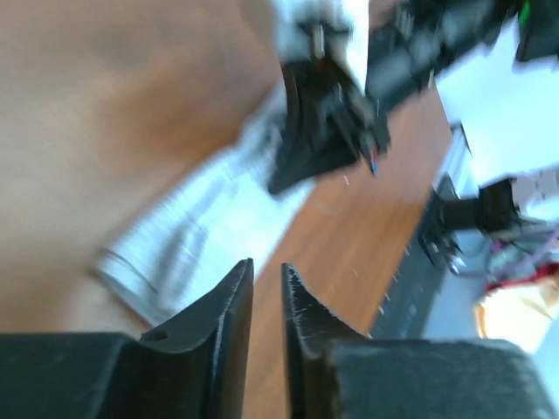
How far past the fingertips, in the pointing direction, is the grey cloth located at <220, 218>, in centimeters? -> 8.9 centimeters
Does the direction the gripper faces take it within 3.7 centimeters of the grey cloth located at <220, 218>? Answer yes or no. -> no
